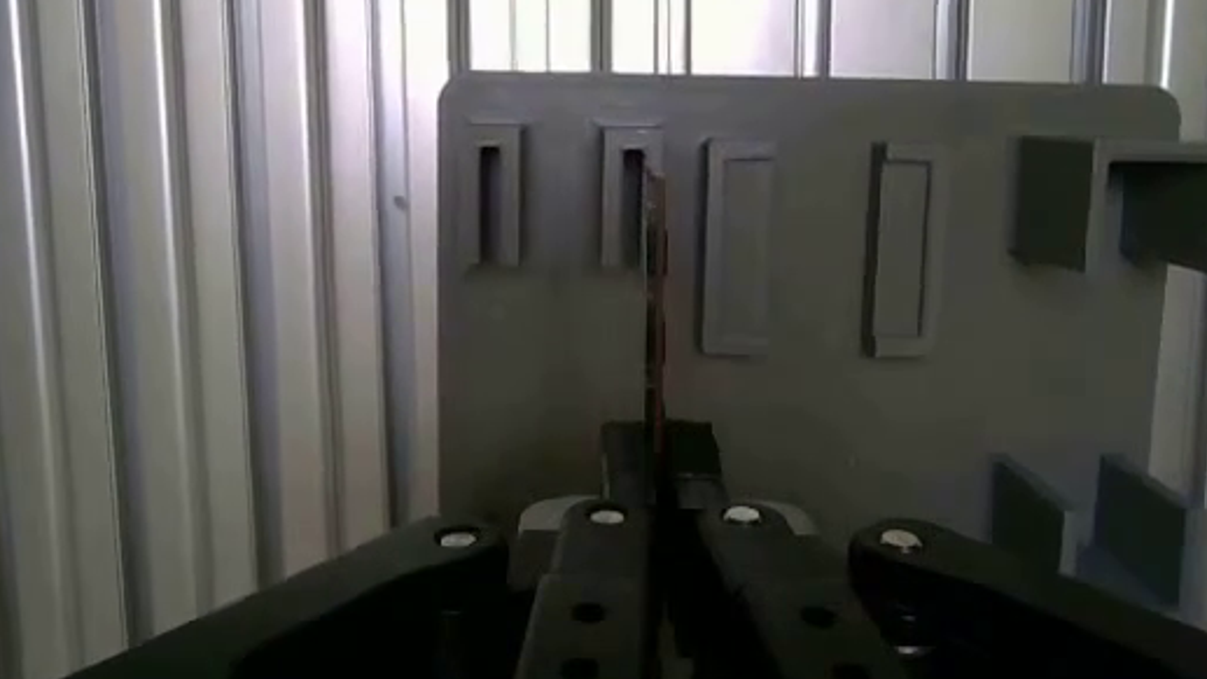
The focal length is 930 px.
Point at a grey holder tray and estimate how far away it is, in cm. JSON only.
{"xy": [916, 304], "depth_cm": 25.1}
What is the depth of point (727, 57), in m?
0.256
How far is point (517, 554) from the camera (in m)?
0.112
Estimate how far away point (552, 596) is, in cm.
9.5
